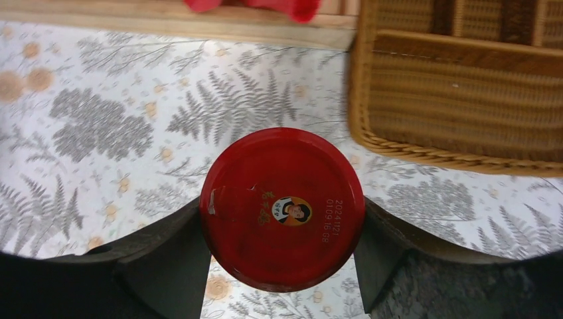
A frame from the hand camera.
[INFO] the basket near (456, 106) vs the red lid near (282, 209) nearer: The red lid.
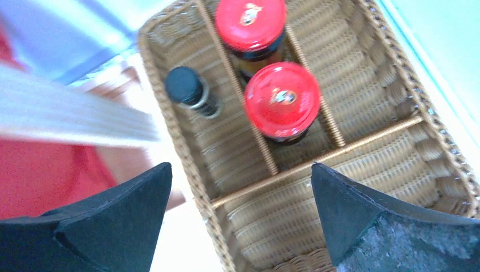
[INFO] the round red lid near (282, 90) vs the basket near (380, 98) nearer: The round red lid.
